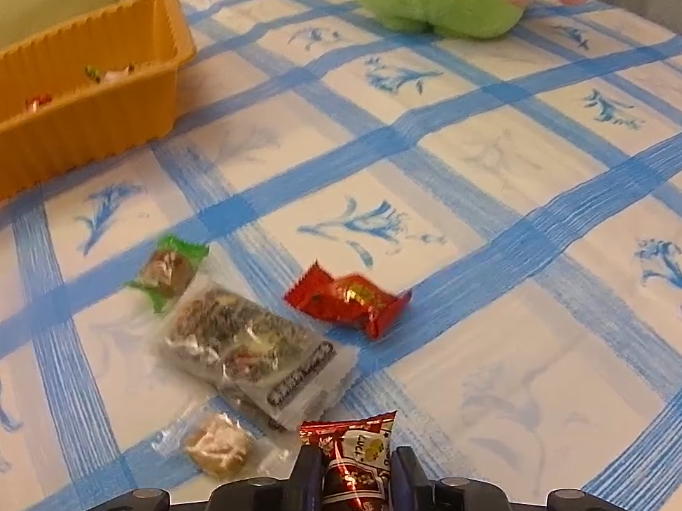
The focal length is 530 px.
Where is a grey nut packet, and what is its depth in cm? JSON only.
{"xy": [253, 354], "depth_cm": 19.8}
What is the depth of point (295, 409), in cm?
18.7
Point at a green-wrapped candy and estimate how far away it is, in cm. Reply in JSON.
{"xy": [169, 272], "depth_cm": 24.1}
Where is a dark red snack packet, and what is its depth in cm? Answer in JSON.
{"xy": [354, 493], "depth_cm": 13.2}
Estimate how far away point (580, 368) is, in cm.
21.0
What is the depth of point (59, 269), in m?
0.268
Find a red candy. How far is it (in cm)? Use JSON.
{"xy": [350, 300], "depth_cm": 21.6}
